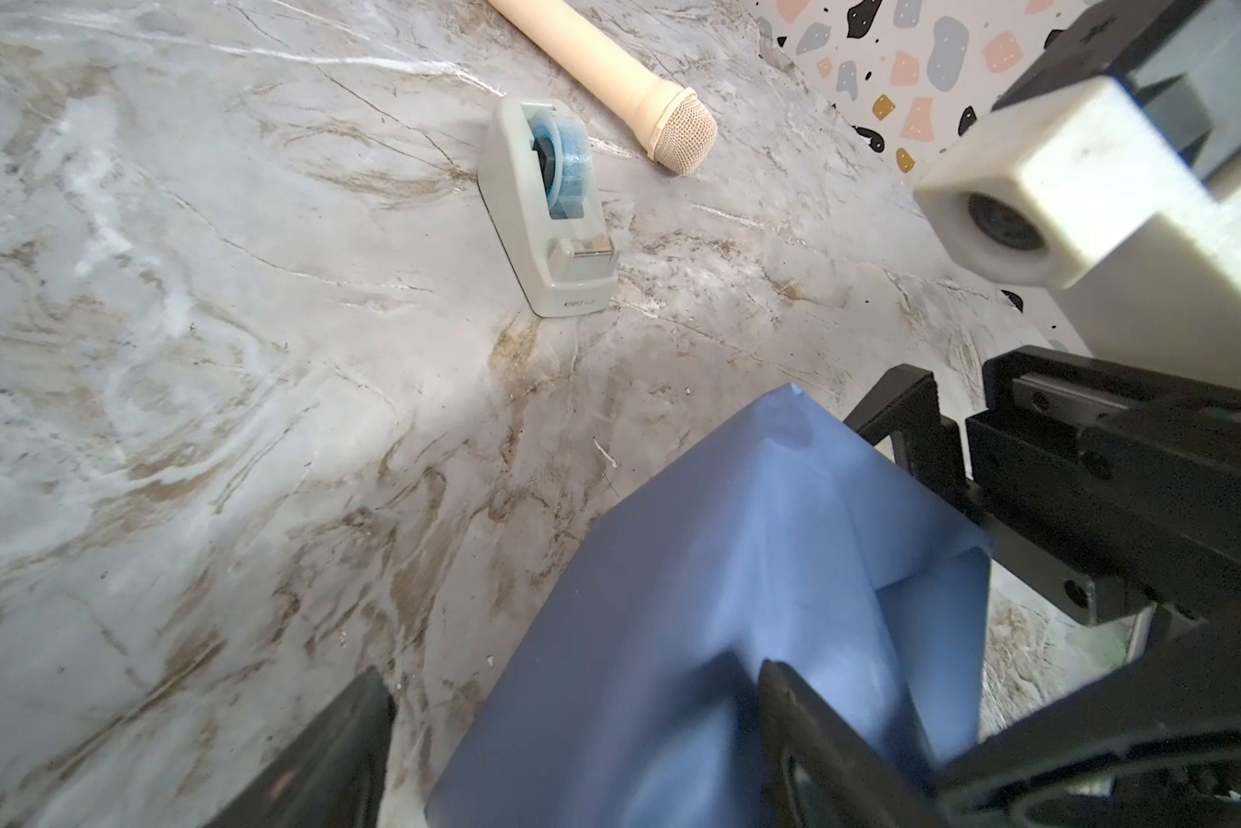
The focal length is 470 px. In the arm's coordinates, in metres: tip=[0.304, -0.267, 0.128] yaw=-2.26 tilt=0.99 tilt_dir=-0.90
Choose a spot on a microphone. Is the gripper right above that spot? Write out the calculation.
Microphone: at (662, 110)
Going straight down, the gripper lands at: (481, 701)
Gap right in the picture ≈ 0.092 m
Gap up in the picture ≈ 0.348 m
Picture right, in the arm's axes = (cos(yaw), sin(yaw)) = (cos(-2.26), sin(-2.26)) = (-0.636, -0.772)
Picture up, in the arm's axes = (-sin(yaw), cos(yaw)) = (0.772, -0.636)
Move = gap right × picture right + gap up × picture up = 0.092 × (-0.636, -0.772) + 0.348 × (0.772, -0.636) = (0.210, -0.292) m
Goal = tip + move = (0.304, -0.267) + (0.210, -0.292) = (0.514, -0.559) m
Distance to move = √(0.210² + (-0.292)²) = 0.360 m
Lined up (within 0.02 m)? 0.360 ≥ 0.02, so no
